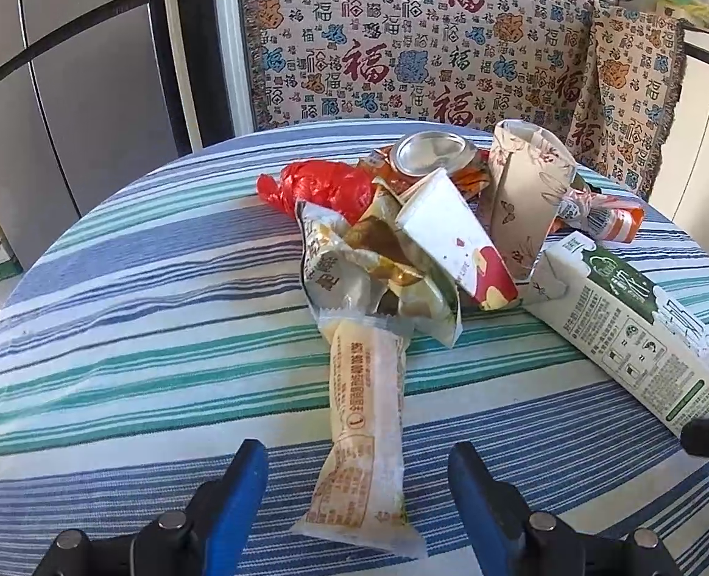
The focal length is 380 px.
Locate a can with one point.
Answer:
[432,151]

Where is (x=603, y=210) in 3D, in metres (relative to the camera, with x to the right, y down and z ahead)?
(0.183, -0.065, 0.232)

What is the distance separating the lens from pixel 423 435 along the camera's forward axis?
0.133 meters

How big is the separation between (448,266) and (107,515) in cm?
17.1

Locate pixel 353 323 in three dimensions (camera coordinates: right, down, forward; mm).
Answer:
(0, 14, 153)

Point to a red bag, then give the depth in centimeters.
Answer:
(320, 185), 21.5 centimeters

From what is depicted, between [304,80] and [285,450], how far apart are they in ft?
3.178

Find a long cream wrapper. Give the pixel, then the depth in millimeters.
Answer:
(368,413), 122 millimeters

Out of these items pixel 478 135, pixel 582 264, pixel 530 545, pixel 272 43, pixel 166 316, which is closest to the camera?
pixel 530 545

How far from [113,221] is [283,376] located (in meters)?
0.251

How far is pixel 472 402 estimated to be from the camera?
14.4cm

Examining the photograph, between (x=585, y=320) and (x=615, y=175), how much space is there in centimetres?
102.3

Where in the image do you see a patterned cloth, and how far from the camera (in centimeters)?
(423, 60), 85.3 centimeters

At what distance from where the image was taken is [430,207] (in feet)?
0.491

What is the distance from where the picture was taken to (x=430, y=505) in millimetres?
112

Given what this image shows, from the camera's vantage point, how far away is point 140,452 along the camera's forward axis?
0.124 metres

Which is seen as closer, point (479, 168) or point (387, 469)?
point (387, 469)

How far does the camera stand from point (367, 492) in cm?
10.1

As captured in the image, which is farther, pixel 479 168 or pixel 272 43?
pixel 272 43

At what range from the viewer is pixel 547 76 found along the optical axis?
86.9 centimetres

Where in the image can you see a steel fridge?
(58,78)

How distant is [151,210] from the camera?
292mm

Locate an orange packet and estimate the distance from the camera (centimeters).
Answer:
(612, 221), 23.0 centimeters
